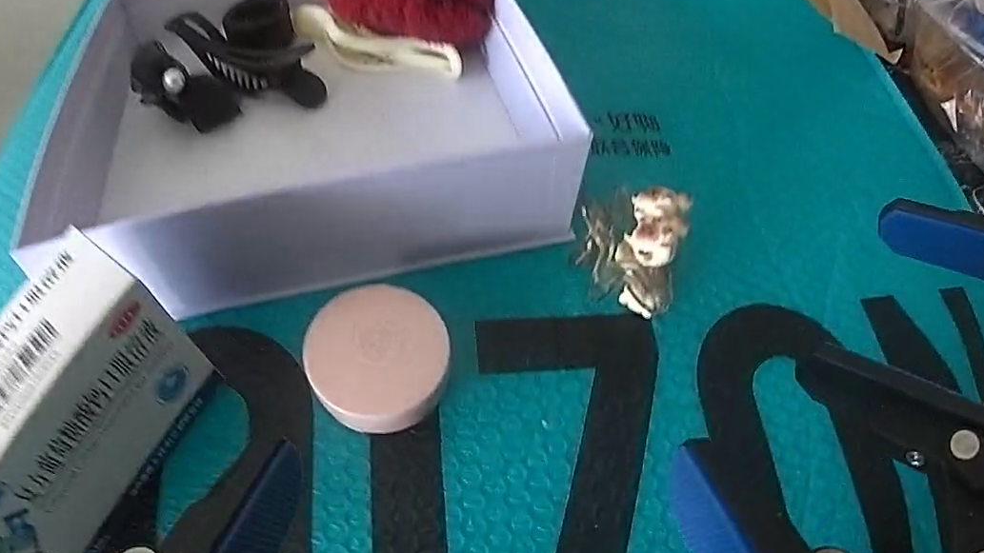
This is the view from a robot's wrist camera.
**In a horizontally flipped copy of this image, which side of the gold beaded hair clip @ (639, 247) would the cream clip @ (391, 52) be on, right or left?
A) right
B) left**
A) right

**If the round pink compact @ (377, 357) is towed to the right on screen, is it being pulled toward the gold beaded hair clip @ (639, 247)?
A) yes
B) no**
A) yes

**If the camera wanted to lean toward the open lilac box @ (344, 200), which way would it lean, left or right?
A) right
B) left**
B) left

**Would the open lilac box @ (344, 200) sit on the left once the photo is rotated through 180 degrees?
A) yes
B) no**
B) no

